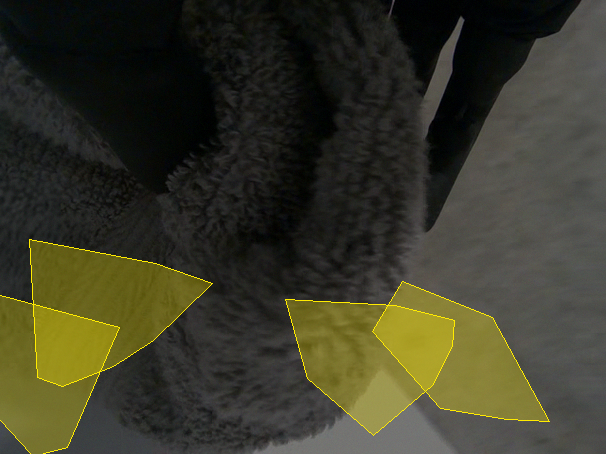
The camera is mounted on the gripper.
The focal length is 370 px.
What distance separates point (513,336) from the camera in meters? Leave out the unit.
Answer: 0.536
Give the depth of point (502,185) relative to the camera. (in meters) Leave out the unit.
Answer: 0.567
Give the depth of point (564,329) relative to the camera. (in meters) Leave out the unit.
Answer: 0.514
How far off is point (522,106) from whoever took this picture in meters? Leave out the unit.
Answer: 0.571
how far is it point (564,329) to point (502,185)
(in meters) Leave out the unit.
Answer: 0.221
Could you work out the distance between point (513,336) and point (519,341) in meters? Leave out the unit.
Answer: 0.010
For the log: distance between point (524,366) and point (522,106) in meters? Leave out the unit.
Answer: 0.388
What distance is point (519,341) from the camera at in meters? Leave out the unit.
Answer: 0.533
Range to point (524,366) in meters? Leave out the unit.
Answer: 0.526
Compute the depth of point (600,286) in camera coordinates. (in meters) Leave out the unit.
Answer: 0.505
